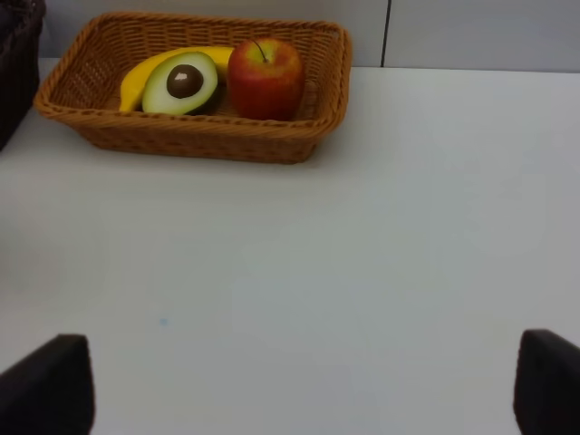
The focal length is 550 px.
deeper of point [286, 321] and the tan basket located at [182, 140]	the tan basket located at [182, 140]
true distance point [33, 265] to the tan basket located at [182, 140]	178 mm
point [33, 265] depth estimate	478 mm
